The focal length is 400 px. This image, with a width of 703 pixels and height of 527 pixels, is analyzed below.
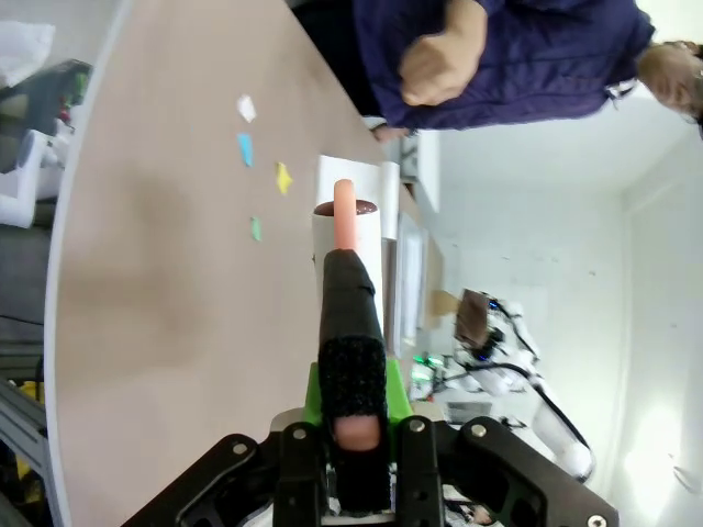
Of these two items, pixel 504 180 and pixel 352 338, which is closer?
pixel 352 338

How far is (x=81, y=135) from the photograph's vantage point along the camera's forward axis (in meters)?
0.181

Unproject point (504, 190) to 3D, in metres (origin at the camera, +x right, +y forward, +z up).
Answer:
(1.512, 3.855, 0.970)

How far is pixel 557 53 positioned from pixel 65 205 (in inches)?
32.35

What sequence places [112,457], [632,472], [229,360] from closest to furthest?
1. [112,457]
2. [229,360]
3. [632,472]

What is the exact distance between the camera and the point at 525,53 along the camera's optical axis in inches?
25.09

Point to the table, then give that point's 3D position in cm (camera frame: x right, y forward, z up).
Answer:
[143, 286], at (-14.6, 24.2, -0.1)

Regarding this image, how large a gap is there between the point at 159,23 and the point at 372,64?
583 mm

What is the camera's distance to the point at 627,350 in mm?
3357

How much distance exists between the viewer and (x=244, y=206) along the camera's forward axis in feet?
1.166

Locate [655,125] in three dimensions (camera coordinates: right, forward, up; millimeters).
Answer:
(2184, 2183, 1167)

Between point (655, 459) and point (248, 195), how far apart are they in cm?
350.3

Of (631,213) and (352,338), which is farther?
(631,213)

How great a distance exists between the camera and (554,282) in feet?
12.115

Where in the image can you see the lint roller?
(369, 238)

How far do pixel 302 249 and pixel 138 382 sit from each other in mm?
278

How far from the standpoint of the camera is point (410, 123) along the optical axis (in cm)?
85.4

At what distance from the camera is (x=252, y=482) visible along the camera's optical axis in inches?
3.77

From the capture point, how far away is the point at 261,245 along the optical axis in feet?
1.279

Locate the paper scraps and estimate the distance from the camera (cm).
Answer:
(283, 177), 42.3 cm
